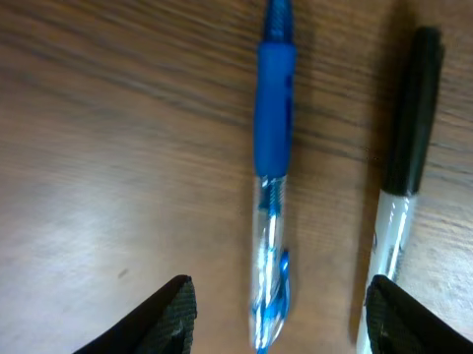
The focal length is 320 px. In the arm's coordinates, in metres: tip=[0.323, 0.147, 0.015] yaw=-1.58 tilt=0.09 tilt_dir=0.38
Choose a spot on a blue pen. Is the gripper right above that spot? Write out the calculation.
Blue pen: at (276, 49)
Where the gripper would land: (284, 243)
Offset right in the picture ~ -0.003 m
Offset up in the picture ~ 0.067 m
Picture right, in the arm's axes = (cos(yaw), sin(yaw)) = (cos(-1.58), sin(-1.58)) = (-0.009, -1.000)
Picture up, in the arm's axes = (-sin(yaw), cos(yaw)) = (1.000, -0.009)
Move = offset right * picture right + offset up * picture up = -0.003 * (-0.009, -1.000) + 0.067 * (1.000, -0.009) = (0.067, 0.002) m
New position = tip + move = (0.323, 0.147) + (0.067, 0.002) = (0.390, 0.149) m
Length of the move = sqrt(0.067**2 + 0.002**2) = 0.067 m
Lined up (within 0.02 m)? 0.067 >= 0.02, so no
